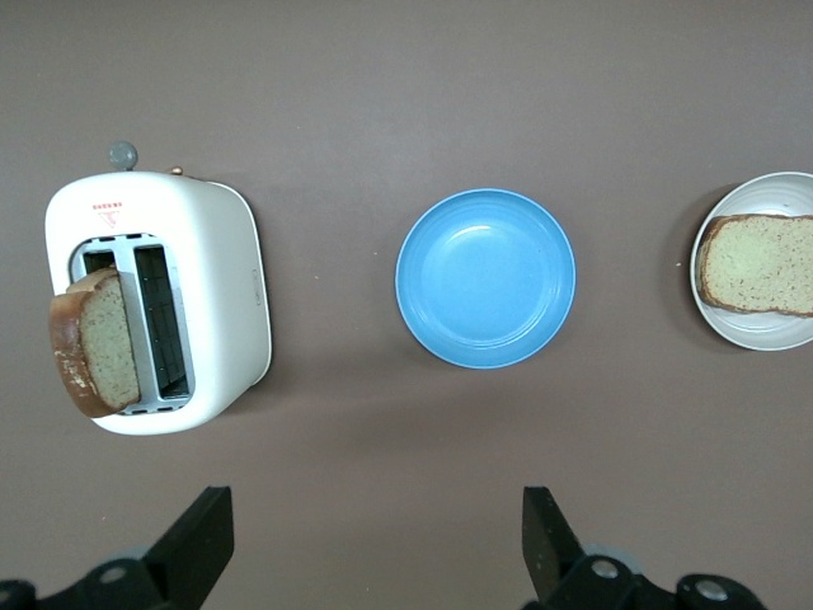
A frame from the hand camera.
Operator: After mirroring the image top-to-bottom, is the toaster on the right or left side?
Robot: left
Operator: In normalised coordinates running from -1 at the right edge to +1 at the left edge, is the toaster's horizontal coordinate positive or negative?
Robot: positive
